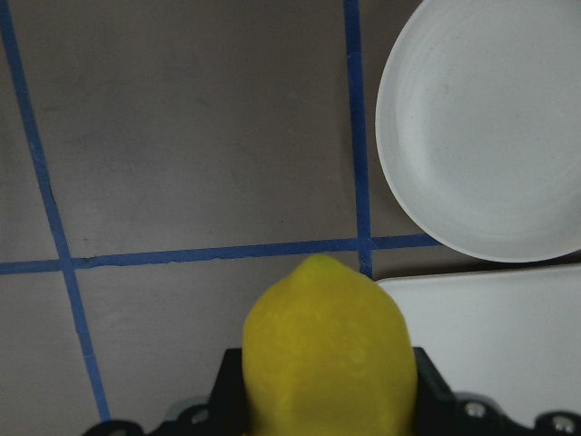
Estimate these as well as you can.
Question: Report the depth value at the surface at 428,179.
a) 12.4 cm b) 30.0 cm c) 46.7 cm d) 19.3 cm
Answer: b) 30.0 cm

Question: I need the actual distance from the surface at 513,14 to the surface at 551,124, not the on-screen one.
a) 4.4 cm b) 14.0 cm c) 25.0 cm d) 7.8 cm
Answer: d) 7.8 cm

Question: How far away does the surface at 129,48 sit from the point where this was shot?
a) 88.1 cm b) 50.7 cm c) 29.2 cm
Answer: c) 29.2 cm

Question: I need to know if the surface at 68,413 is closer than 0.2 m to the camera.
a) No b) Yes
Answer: a) No

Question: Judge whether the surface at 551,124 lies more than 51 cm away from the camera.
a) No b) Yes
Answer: a) No

